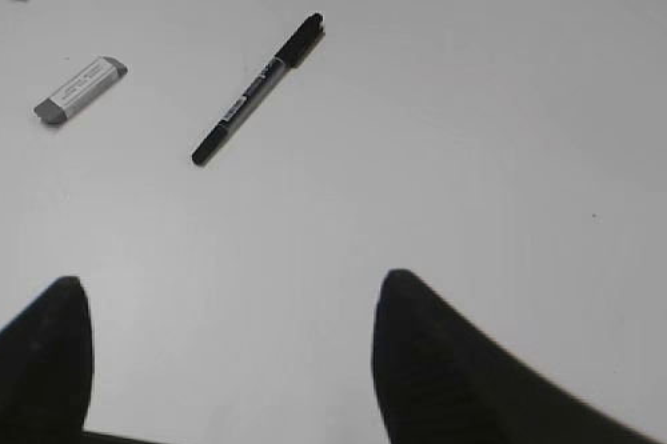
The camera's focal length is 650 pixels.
Centering the tool tip on the pen seen at <300, 43> calls for a sideways translation of 48 millimeters right.
